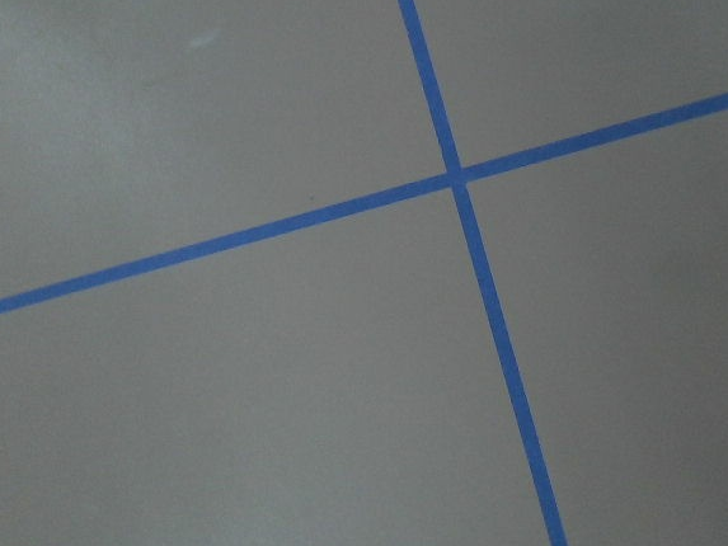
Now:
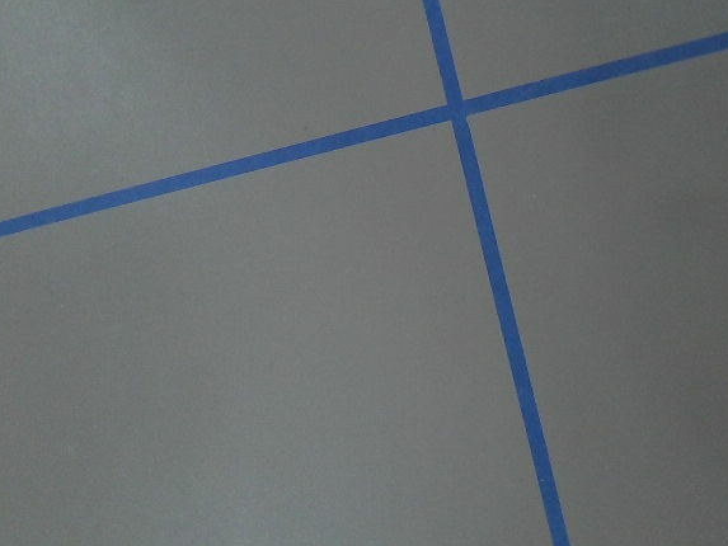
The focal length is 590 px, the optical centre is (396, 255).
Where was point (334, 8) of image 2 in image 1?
[336, 84]
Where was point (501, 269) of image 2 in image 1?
[504, 330]
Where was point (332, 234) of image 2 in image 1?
[339, 299]
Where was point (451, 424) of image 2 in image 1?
[461, 485]
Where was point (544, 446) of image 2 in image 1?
[553, 505]
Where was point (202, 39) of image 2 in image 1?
[211, 117]
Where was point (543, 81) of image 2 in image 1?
[538, 148]
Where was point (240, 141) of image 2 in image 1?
[249, 212]
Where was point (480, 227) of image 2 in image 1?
[483, 290]
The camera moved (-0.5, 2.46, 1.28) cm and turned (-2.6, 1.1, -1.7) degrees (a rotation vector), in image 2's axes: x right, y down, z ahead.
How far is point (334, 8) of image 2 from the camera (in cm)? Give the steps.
Match in image 1: (336, 84)
Lens distortion: small
Corrected for the turn = (336, 84) rotated by (2.6, -1.1, 1.7) degrees = (329, 52)
Disparity in y = 52 - 8 = 44 px
Pixels from centre = 52 - 255 = -203 px
Depth = (focal length × move down - pixels from centre × move ahead) / disparity = (590 × 2.46 - (-203) × 1.28) / 44 = (1451.4 - (-259.84)) / 44 = 1711.24 / 44 = 38.9 cm
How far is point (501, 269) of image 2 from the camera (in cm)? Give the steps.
Match in image 1: (504, 330)
Lens distortion: small
Corrected for the turn = (504, 330) rotated by (2.6, -1.1, 1.7) degrees = (490, 306)
Disparity in y = 306 - 269 = 37 px
Pixels from centre = 306 - 255 = 51 px
Depth = (focal length × move down - pixels from centre × move ahead) / disparity = (590 × 2.46 - 51 × 1.28) / 37 = (1451.4 - 65.28) / 37 = 1386.12 / 37 = 37.5 cm
